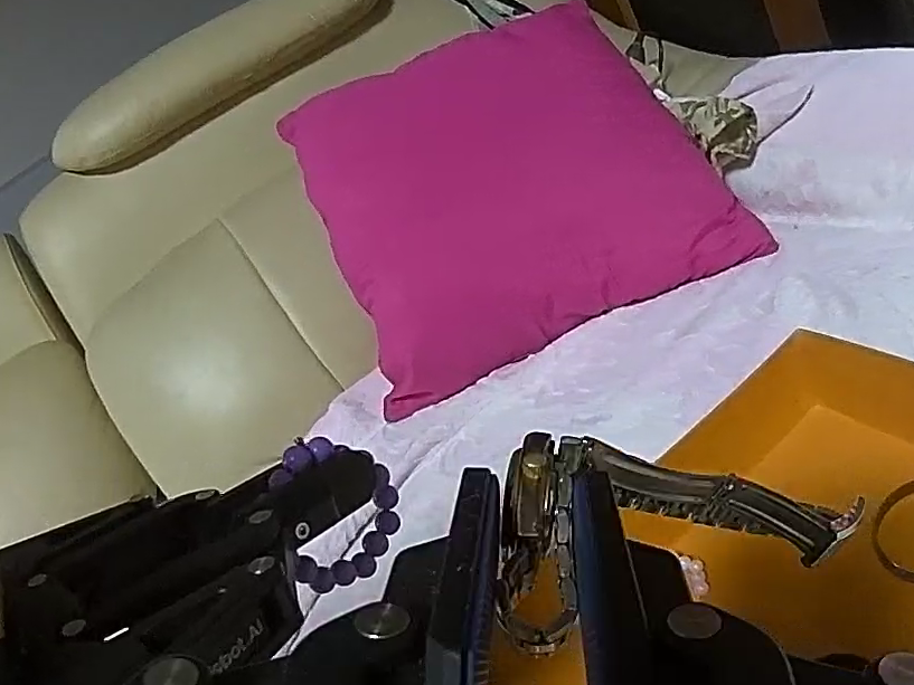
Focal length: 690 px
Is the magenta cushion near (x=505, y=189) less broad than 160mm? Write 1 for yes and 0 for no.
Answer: 0
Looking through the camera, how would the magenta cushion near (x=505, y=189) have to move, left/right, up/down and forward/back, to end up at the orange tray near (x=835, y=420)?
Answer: 207mm right, 178mm down, 245mm back
